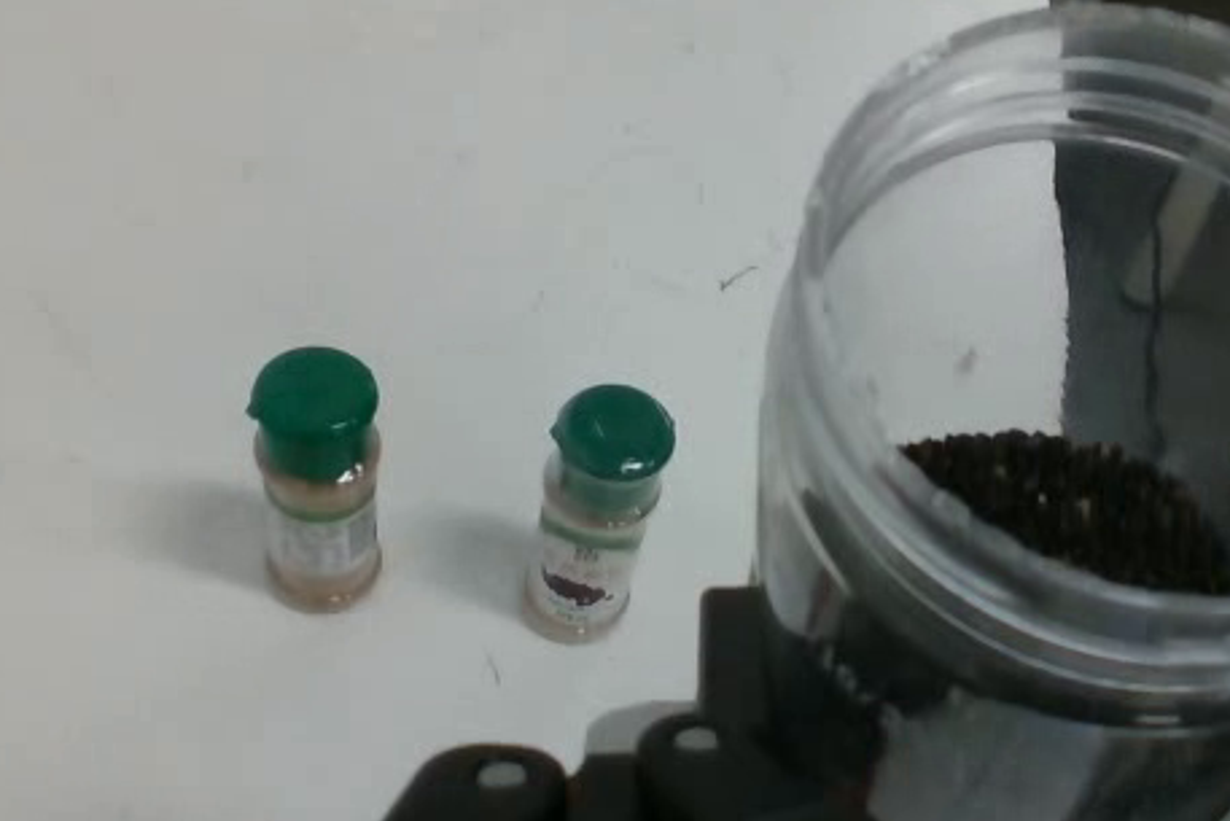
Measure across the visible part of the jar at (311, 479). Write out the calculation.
Physical size ≈ 3.3 cm
Edge pixels: (266, 480), (376, 478)
Apparent size = √((376 − 266)² + (480 − 478)²) = 110 px
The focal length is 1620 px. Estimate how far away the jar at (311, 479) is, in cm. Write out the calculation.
Depth = focal length × physical size / apparent size = 1620 × 3.3 / 110 = 48.6 cm
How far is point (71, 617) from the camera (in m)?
0.54
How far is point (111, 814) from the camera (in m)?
0.50
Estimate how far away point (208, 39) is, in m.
0.70
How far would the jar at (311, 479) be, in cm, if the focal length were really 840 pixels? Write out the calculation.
Depth = focal length × physical size / apparent size = 840 × 3.3 / 110 = 25.2 cm
